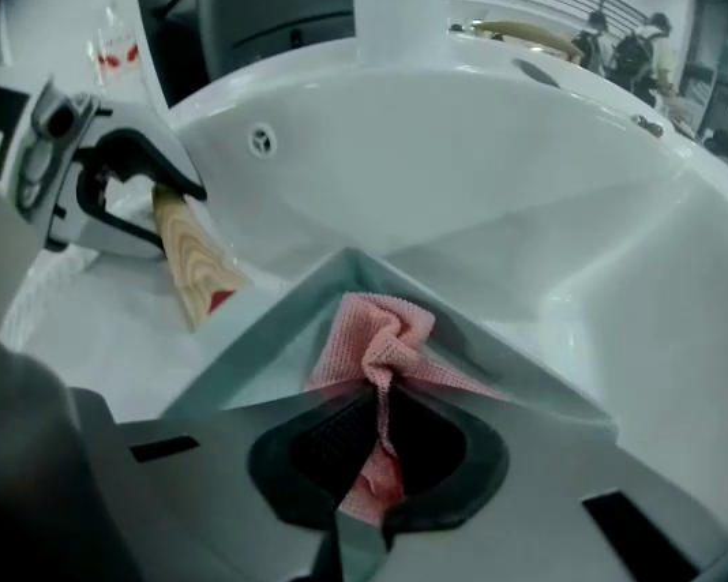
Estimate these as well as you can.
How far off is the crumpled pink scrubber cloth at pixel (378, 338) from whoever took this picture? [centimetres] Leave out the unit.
10.9
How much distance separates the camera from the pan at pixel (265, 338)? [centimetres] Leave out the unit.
11.0
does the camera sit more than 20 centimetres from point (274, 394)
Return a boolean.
False
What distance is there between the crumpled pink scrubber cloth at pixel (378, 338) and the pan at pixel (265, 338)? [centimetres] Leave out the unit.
6.3
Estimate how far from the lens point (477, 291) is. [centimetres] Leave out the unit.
14.3
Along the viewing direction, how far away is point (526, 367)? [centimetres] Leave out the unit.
8.6
